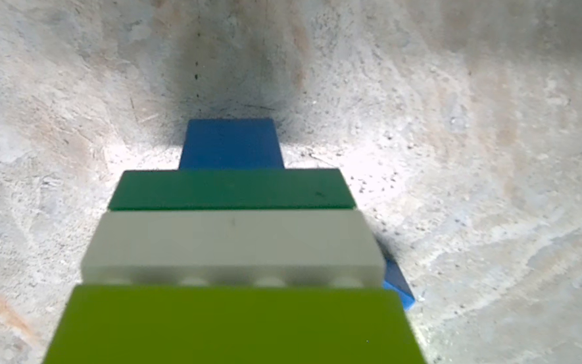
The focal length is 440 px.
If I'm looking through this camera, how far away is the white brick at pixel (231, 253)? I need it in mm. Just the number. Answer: 100
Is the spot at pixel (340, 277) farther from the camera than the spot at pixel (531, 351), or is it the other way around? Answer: spot at pixel (531, 351)
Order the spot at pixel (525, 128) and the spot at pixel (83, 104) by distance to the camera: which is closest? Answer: spot at pixel (83, 104)
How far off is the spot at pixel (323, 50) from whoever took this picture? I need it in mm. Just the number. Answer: 155
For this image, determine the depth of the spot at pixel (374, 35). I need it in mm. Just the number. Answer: 155
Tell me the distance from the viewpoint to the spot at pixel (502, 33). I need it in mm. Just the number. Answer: 161
